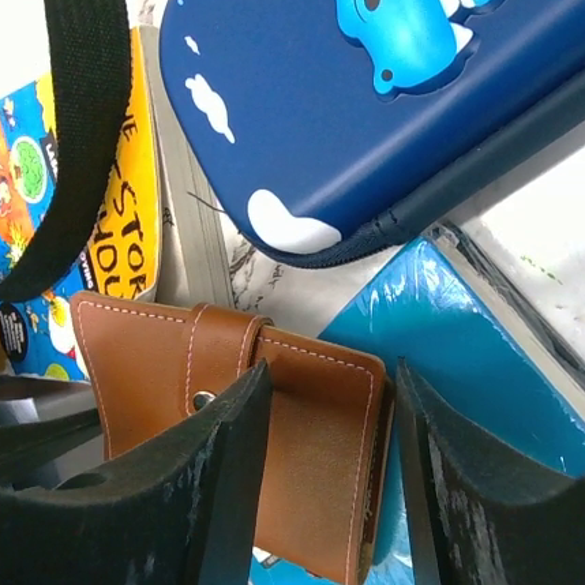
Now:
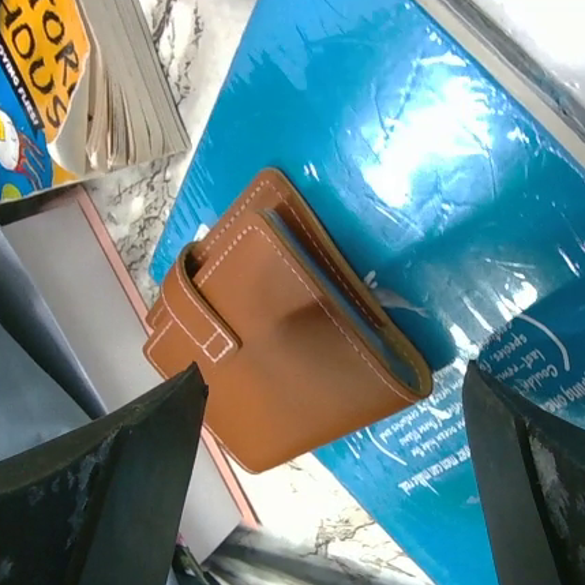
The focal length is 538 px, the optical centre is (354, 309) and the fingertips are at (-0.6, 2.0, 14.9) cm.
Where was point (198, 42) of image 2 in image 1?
[274, 284]
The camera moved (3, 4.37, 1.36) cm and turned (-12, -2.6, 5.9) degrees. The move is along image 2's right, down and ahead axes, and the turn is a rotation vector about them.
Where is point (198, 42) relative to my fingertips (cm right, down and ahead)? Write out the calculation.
Same point in image 1: (274, 284)
Lens distortion: small
Without the rotation = (274, 284) rotated by (12, 2.6, -5.9) degrees = (289, 176)
Parallax in y = 176 - 42 = 134 px
Pixels from centre = 176 - 309 = -133 px
Depth = (focal length * move down - pixels from centre * move ahead) / parallax = (538 * 4.37 - (-133) * 1.36) / 134 = (2351.06 - (-180.88)) / 134 = 2531.94 / 134 = 18.9 cm
Right of the camera = (x - centre x) * depth / focal length = (198 - 354) * 18.9 / 538 = -5.5 cm
Down from the camera = (y - centre y) * depth / focal length = (42 - 309) * 18.9 / 538 = -9.4 cm
From the fingertips = (right, down, depth) - fingertips = (-5.5, -9.4, 18.9) - (-0.6, 2.0, 14.9) = (-4.9, -11.4, 4.0) cm
Between the fingers? no
